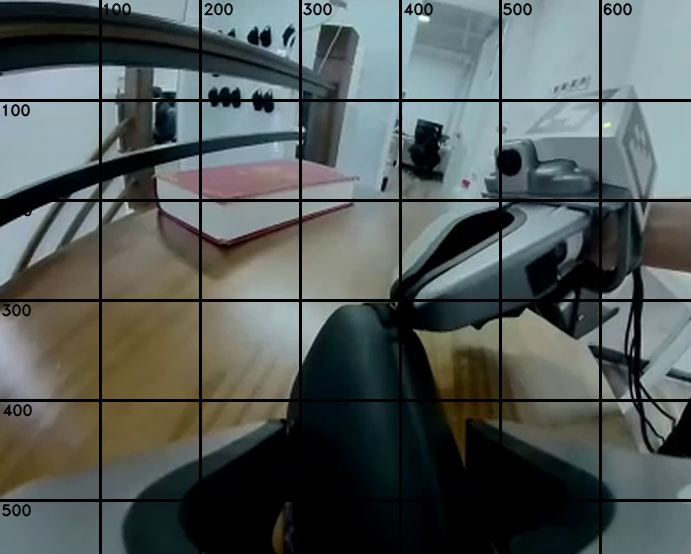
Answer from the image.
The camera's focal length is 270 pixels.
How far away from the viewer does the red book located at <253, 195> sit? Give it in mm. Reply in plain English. Roughly 294 mm from the viewpoint.
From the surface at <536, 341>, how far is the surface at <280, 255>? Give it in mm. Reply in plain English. 278 mm
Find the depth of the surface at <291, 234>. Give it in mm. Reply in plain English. Approximately 338 mm.
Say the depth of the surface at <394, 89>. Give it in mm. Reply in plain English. About 2516 mm from the camera.
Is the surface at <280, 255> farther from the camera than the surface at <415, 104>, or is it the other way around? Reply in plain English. The farther one is the surface at <415, 104>.
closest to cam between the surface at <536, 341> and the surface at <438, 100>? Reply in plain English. The surface at <536, 341> is closer to the camera.
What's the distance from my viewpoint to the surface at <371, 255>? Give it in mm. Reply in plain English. 321 mm or so.
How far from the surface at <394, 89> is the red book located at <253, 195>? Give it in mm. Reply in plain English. Roughly 2976 mm in a straight line.
